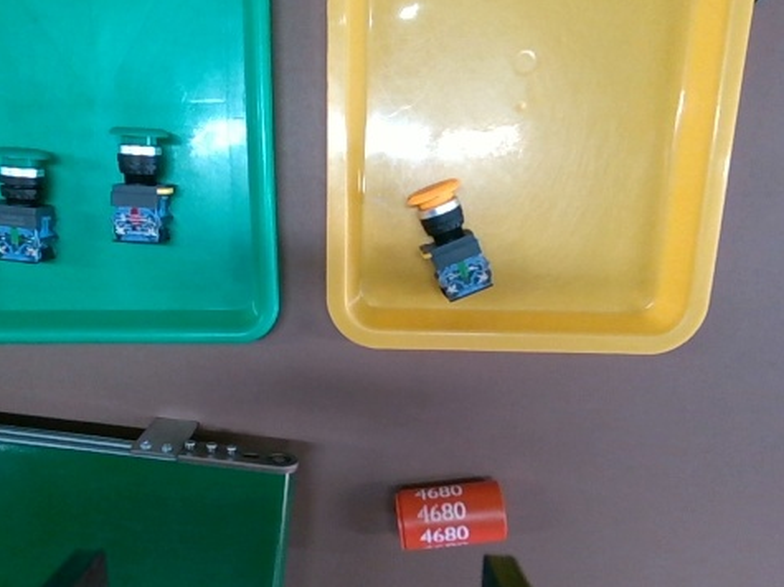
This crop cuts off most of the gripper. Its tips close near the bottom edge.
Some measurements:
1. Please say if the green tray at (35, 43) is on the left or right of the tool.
left
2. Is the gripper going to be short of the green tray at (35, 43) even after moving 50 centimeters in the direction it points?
no
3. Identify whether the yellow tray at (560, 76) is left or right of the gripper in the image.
right
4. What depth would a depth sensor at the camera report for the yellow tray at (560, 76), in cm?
43.2 centimeters
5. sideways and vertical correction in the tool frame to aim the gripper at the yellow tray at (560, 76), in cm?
right 16.2 centimeters and up 20.6 centimeters
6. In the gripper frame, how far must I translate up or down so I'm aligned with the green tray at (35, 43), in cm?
up 23.2 centimeters
